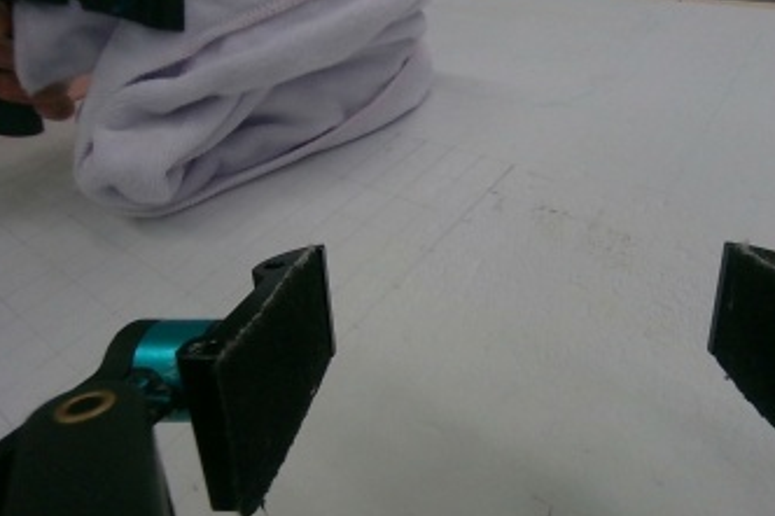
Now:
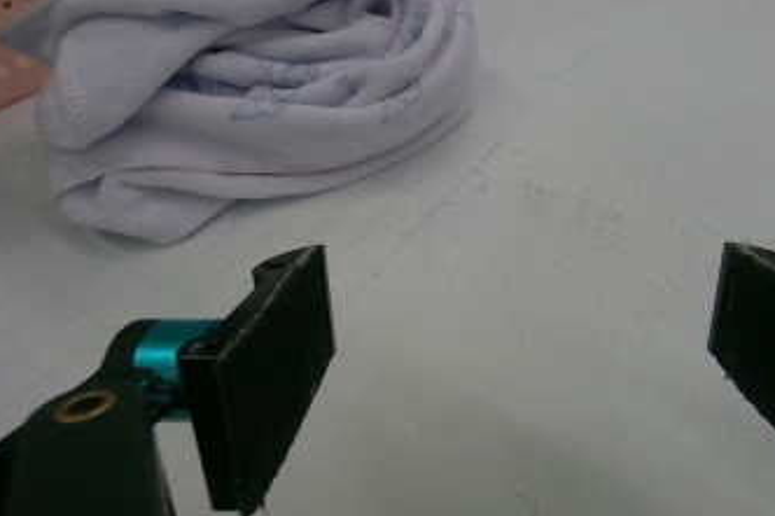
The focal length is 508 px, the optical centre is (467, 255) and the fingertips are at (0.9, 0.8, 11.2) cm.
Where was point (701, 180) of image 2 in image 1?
[707, 206]
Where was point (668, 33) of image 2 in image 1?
[674, 66]
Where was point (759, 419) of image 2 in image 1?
[760, 422]
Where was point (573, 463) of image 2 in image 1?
[585, 467]
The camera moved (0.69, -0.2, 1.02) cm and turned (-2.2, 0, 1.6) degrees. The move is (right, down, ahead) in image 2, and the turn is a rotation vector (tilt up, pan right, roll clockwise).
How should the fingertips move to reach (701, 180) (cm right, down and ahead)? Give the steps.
Same point in image 1: (707, 206)
Lens distortion: small
Corrected for the turn = (707, 206) rotated by (2.2, 0, -1.6) degrees = (706, 180)
Parallax in x = 706 − 701 = 5 px, too small to triangulate
Depth by eye ≈ 21.0 cm
Right of the camera = (x − centre x) × depth / focal length = (701 − 467) × 21.0 / 508 = 9.7 cm
Down from the camera = (y − centre y) × depth / focal length = (180 − 255) × 21.0 / 508 = -3.1 cm
Offset = (right, down, depth) − fingertips = (9.7, -3.1, 21.0) − (0.9, 0.8, 11.2) = (8.8, -3.9, 9.8) cm
Would the fingertips close on that exact spot? no
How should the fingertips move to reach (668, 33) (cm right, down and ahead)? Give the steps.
Same point in image 1: (674, 66)
Lens distortion: small
Corrected for the turn = (674, 66) rotated by (2.2, 0, -1.6) degrees = (671, 38)
Parallax in y = 38 − 33 = 5 px, too small to triangulate
Depth by eye ≈ 30.6 cm
Right of the camera ≈ 12.2 cm
Down from the camera ≈ -13.5 cm
Offset = (right, down, depth) − fingertips = (12.2, -13.5, 30.6) − (0.9, 0.8, 11.2) = (11.3, -14.3, 19.4) cm
Would the fingertips close on that exact spot? no
